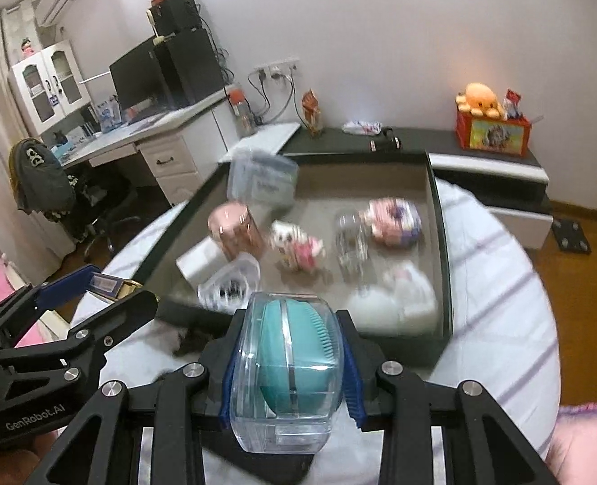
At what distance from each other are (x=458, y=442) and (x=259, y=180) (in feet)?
0.924

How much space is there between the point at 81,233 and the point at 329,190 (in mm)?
2000

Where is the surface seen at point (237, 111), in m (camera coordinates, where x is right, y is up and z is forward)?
(-0.311, 0.675, 1.297)

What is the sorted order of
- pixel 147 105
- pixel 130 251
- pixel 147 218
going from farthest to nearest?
pixel 147 218, pixel 147 105, pixel 130 251

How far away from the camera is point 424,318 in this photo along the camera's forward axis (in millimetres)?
163

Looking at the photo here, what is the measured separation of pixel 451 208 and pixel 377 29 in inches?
43.92

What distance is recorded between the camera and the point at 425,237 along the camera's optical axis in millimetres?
268

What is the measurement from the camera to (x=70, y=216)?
4.545 ft

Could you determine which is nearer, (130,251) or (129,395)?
(129,395)

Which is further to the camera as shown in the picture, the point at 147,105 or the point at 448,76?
the point at 147,105

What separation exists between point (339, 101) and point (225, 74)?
63.4 cm

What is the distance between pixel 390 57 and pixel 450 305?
1.260 metres

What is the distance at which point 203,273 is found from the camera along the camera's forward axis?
281mm

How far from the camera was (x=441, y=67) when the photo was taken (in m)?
0.942

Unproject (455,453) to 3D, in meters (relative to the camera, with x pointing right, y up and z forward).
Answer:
(0.044, -0.057, 0.050)

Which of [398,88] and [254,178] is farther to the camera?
[398,88]

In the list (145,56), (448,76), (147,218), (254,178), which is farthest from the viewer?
(147,218)

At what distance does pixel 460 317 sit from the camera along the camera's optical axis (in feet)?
0.643

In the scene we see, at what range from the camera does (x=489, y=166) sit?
856mm

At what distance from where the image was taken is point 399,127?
1.208m

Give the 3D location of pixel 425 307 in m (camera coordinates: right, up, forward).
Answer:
(0.084, -0.042, 0.166)

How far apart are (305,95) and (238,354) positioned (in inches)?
52.52

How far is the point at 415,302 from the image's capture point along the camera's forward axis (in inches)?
6.73
